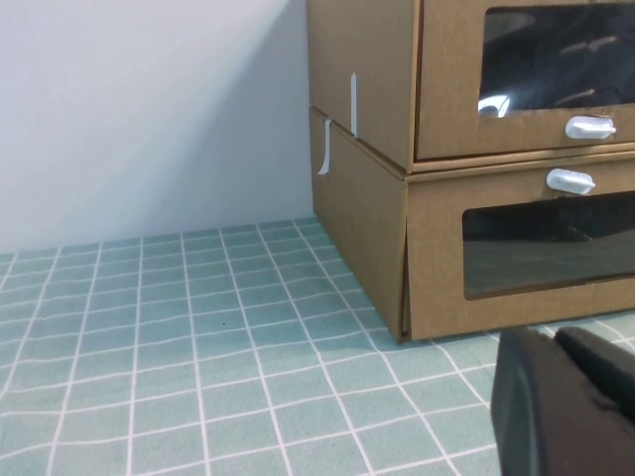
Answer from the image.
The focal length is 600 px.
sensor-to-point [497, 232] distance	47.7 cm
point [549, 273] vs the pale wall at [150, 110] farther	the pale wall at [150, 110]
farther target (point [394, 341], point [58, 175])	point [58, 175]
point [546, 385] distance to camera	9.2 cm
